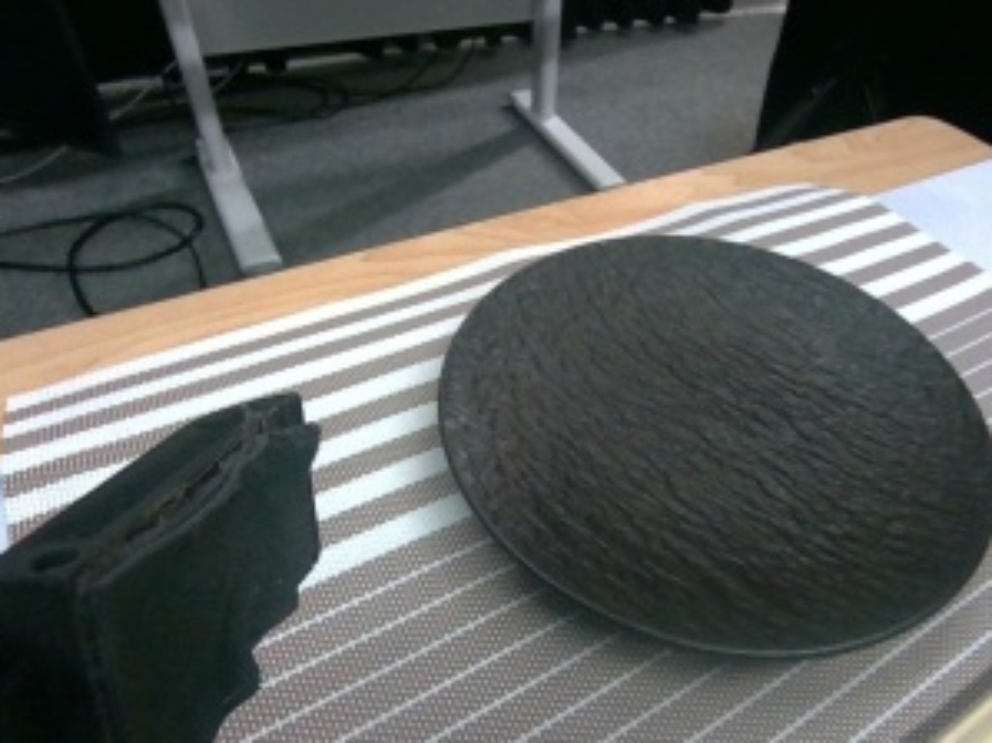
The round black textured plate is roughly 7.8 inches across.
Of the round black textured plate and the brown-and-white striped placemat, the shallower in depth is the brown-and-white striped placemat.
